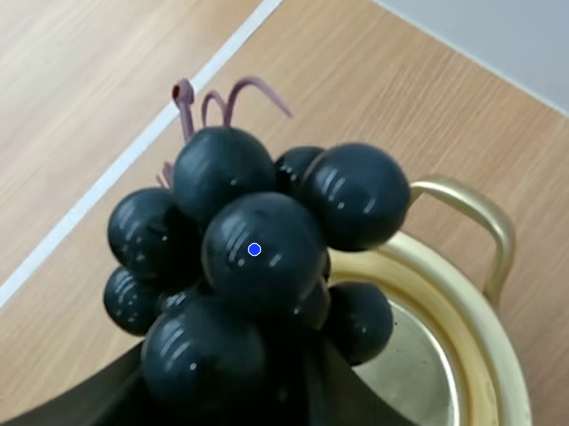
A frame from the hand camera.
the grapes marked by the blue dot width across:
23 mm
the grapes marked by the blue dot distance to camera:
90 mm
